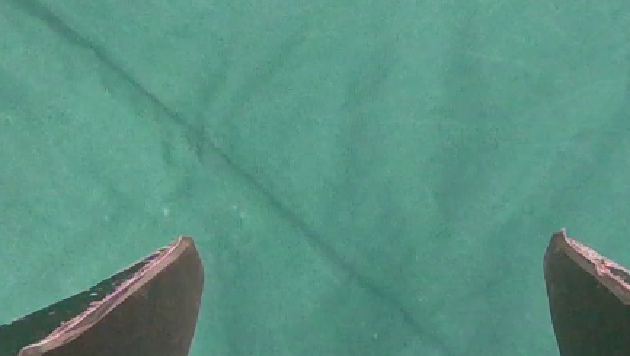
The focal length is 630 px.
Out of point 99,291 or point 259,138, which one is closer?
point 99,291

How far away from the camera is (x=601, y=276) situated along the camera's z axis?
0.11 meters

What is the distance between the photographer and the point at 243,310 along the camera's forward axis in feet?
0.89

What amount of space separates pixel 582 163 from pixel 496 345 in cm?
10.1

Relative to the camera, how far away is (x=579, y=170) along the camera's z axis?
0.30m

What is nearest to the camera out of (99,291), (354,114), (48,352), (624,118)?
(48,352)

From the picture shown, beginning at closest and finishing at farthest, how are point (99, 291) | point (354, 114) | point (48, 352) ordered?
point (48, 352), point (99, 291), point (354, 114)

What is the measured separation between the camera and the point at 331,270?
28.0 centimetres

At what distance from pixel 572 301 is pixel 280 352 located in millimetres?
170

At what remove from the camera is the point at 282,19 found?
0.960 feet

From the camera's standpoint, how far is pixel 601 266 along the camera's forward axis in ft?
0.38

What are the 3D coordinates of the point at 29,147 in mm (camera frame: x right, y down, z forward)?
(-115, -12, 269)

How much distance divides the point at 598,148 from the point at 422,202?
0.10 metres

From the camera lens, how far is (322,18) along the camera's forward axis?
296mm

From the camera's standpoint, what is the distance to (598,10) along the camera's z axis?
1.048 feet

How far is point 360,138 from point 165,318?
0.580ft

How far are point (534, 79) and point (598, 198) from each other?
0.07m

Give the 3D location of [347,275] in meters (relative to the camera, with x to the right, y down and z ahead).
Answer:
(0.015, 0.044, 0.281)

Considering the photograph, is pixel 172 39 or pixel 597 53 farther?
pixel 597 53

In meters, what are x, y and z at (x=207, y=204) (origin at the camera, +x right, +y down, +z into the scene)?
(-0.045, 0.011, 0.276)

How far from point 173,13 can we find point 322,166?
94mm

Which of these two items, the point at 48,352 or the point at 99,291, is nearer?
the point at 48,352

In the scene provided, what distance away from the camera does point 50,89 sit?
0.896 feet
